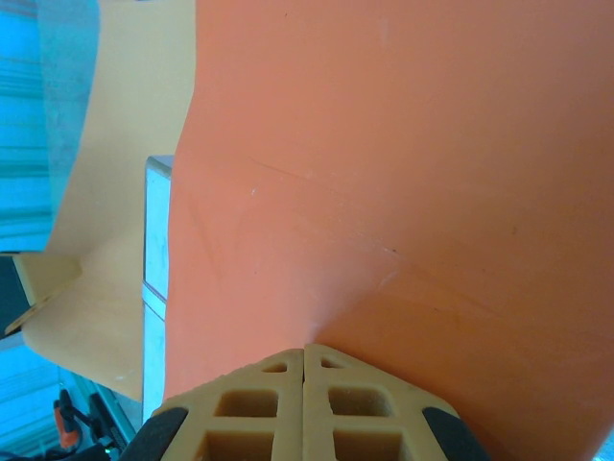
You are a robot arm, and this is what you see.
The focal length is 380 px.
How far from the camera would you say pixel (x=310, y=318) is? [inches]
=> about 3.7 in
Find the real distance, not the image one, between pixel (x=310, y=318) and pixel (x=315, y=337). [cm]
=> about 0.5 cm
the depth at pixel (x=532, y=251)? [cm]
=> about 6.2 cm
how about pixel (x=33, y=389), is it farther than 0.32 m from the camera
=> yes
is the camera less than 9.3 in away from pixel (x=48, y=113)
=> no
